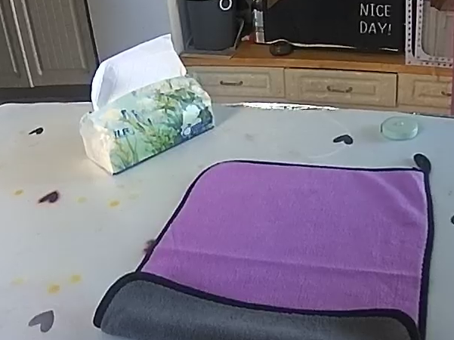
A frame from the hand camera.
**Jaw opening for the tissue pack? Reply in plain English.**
Best guess: 0.095 m.

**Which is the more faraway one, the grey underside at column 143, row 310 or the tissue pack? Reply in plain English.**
The tissue pack, I'd say.

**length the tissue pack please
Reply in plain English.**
0.186 m end to end.

